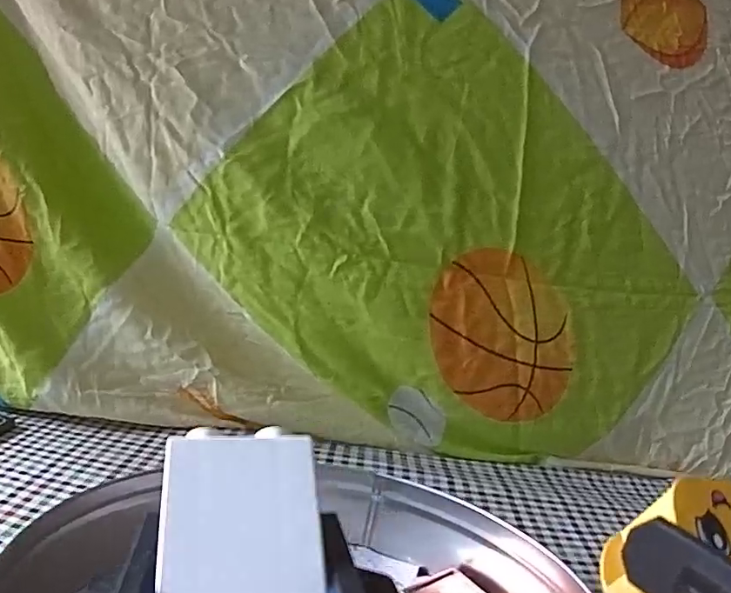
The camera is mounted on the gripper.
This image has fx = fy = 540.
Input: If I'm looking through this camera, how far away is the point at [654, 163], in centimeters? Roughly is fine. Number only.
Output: 48
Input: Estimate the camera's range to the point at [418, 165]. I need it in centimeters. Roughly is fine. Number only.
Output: 45
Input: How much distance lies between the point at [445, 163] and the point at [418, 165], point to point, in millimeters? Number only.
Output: 25
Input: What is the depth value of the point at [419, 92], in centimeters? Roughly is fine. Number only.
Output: 45
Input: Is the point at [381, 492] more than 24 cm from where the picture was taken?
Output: yes
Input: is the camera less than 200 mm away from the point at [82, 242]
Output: no
